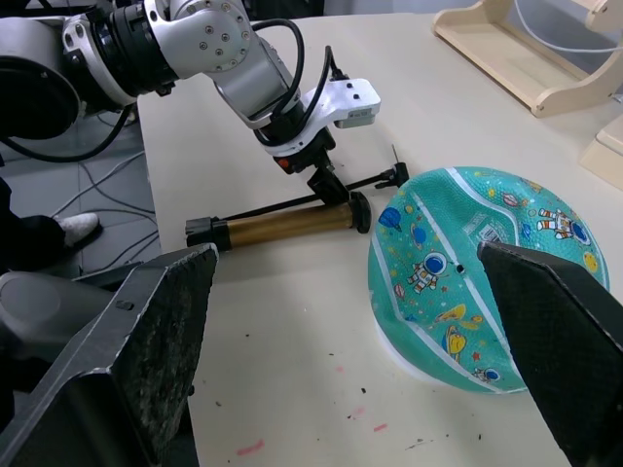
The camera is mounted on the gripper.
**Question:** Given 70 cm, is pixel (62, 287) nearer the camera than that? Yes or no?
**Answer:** Yes

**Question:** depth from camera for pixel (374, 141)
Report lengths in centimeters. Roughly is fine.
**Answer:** Depth: 50 cm.

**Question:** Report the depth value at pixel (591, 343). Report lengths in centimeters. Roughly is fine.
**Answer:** 6 cm.

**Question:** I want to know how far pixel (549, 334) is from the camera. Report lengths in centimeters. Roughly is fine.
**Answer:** The camera is 7 cm from pixel (549, 334).

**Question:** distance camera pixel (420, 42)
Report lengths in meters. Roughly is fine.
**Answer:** That's 0.71 m.

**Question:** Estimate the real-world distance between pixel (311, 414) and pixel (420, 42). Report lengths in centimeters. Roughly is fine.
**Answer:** I'd say 68 cm.

